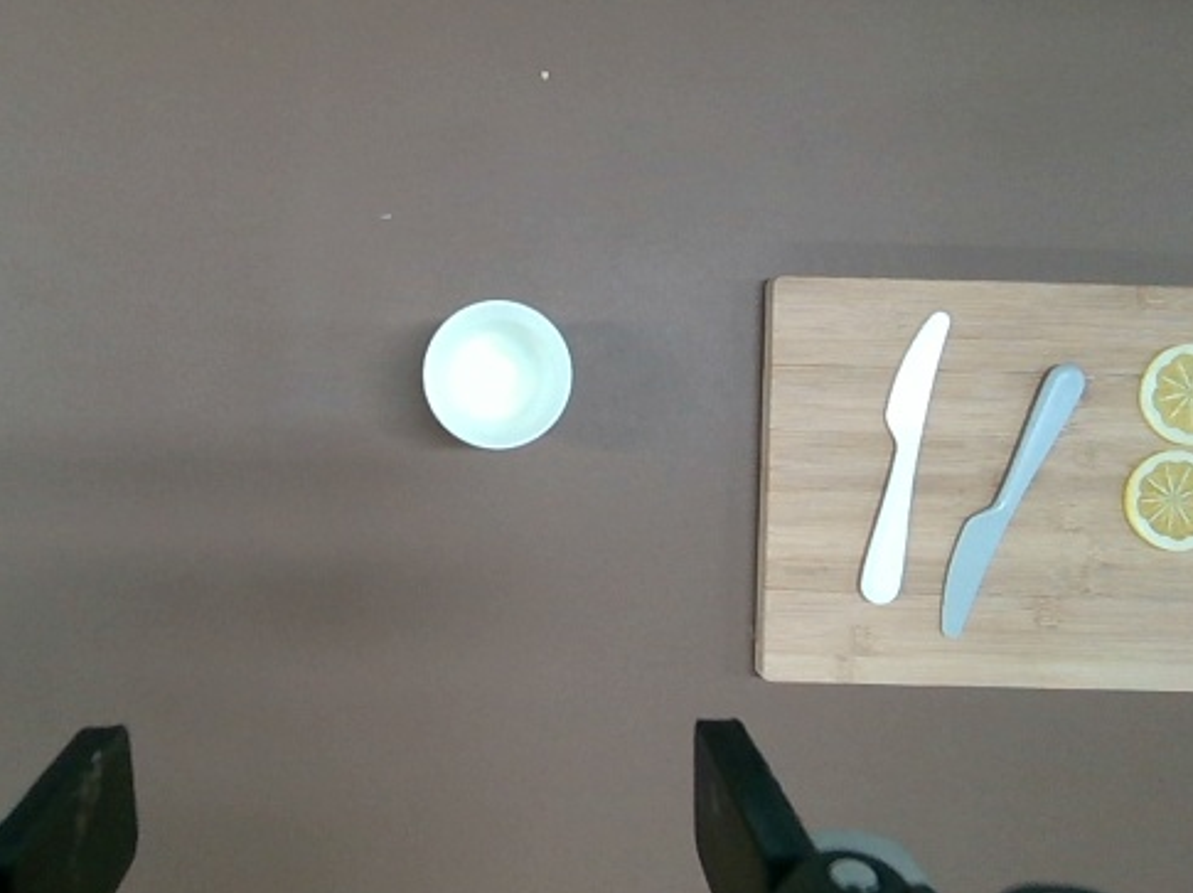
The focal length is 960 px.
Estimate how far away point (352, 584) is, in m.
0.571
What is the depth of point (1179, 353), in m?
0.550
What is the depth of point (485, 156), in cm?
57.0
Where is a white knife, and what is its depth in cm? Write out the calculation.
Position in the image: (916, 377)
Opposite edges: (874, 600), (926, 320)
Size in the image = sqrt((926 - 874)^2 + (600 - 320)^2) = 285 px
Actual size: about 16.6 cm
Distance from the camera = focal length * actual size / size in the image = 960 * 16.6 / 285 = 55.9 cm
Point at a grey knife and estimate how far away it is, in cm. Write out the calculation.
Position in the image: (1063, 387)
Opposite edges: (942, 619), (1071, 364)
Size in the image = sqrt((1071 - 942)^2 + (619 - 364)^2) = 286 px
Actual size: about 16.5 cm
Distance from the camera = focal length * actual size / size in the image = 960 * 16.5 / 286 = 55.4 cm
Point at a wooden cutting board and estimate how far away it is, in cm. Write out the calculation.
Position in the image: (1085, 608)
Opposite edges: (1006, 686), (1015, 282)
Size in the image = sqrt((1015 - 1006)^2 + (686 - 282)^2) = 404 px
Actual size: about 23.6 cm
Distance from the camera = focal length * actual size / size in the image = 960 * 23.6 / 404 = 56.1 cm
